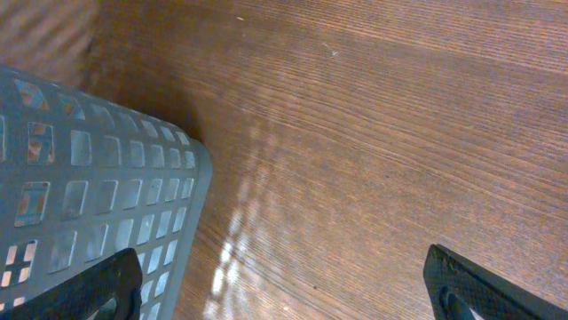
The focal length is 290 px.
Please report the distance between the lens and the grey perforated plastic basket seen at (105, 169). Give it in centimetres. 19.7
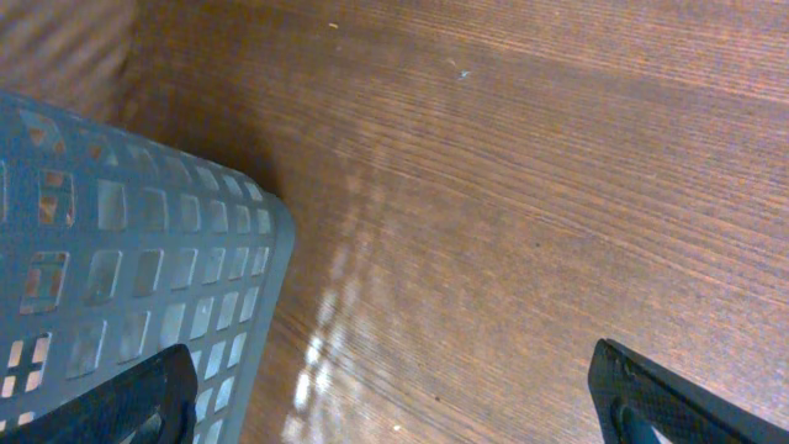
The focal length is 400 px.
Please report the distance between the lens and the grey basket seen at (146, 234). Give it in centimetres. 19.9
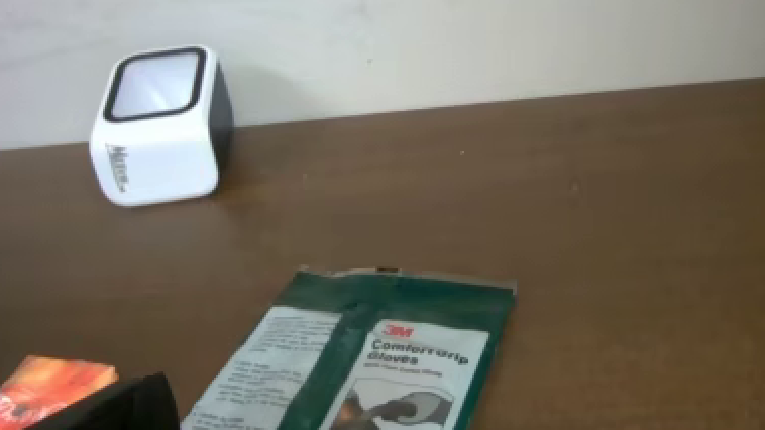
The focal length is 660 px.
Please report the distance between the lens and the orange snack packet. Give it in centimetres. 31.1
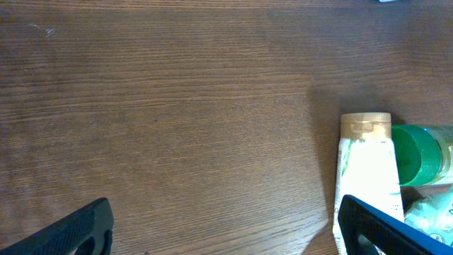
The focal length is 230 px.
Please report the distance between the lens and the gold cap. Give it in centimetres. 23.5
